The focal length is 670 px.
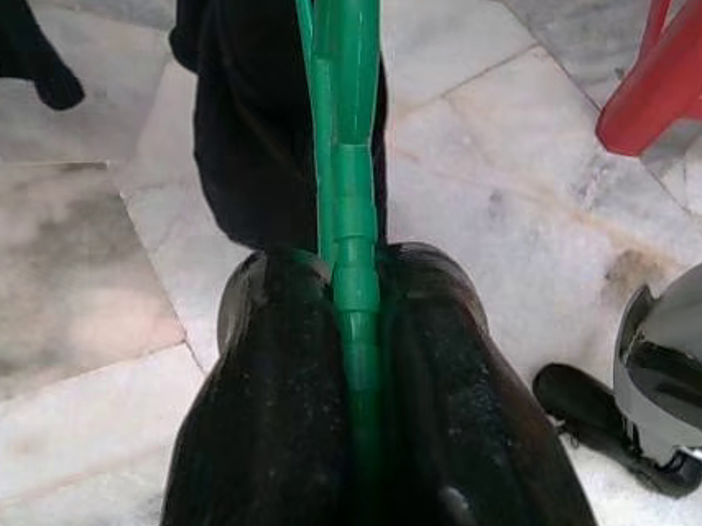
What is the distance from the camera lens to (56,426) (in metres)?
0.77

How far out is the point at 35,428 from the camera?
30.44 inches

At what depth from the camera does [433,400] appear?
2.49 inches

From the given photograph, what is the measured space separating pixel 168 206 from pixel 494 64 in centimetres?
49.7

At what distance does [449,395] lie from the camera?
0.06 metres

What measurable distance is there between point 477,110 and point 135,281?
0.52 meters

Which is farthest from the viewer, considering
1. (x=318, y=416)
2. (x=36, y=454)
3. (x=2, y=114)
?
(x=2, y=114)

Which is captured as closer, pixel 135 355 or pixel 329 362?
pixel 329 362

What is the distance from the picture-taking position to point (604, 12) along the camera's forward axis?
3.214 feet

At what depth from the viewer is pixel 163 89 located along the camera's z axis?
0.92m

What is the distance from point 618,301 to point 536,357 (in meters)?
0.13

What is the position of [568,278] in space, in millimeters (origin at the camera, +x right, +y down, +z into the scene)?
(266, 19, 845)

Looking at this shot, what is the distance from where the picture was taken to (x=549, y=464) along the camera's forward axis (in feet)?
0.20

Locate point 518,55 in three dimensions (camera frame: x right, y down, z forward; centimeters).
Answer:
(23.7, -29.7, 95.5)

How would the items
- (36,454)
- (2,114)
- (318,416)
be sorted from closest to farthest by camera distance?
1. (318,416)
2. (36,454)
3. (2,114)

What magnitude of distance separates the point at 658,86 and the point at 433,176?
283 millimetres

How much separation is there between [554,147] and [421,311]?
891 mm

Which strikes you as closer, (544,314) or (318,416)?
(318,416)

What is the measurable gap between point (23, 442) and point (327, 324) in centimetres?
82.1

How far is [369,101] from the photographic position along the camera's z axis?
0.293ft

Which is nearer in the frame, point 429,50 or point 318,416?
point 318,416

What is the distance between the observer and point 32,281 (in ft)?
2.73

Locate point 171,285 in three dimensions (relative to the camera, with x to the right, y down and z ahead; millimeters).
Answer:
(-228, 28, 830)
